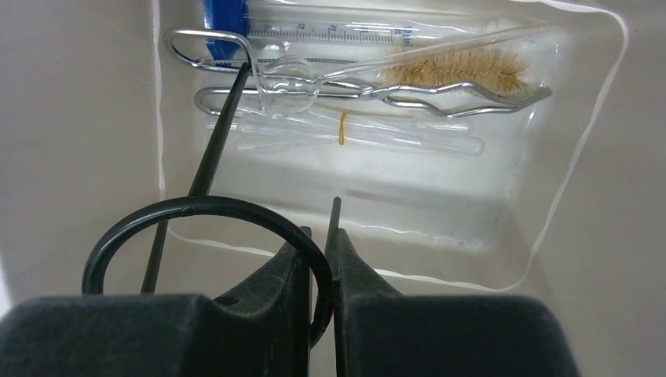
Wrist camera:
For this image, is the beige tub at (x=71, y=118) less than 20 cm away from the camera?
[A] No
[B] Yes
[B]
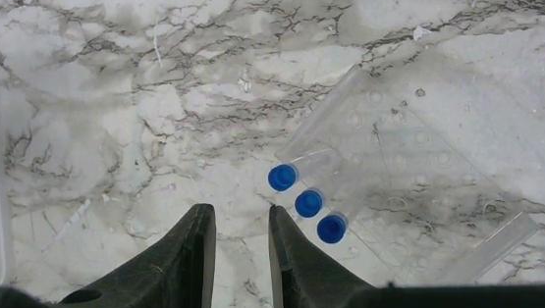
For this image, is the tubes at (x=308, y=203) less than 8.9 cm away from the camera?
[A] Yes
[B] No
[B]
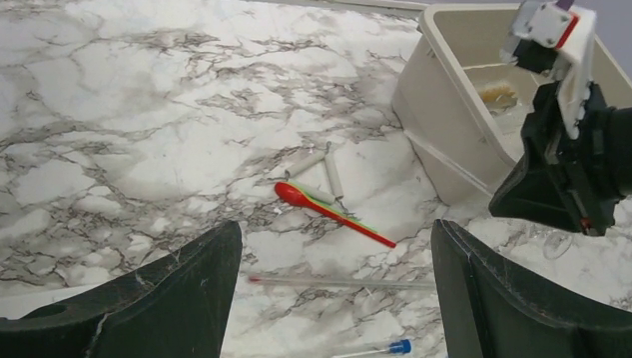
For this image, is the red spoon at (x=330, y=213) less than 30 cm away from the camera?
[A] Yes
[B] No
[B]
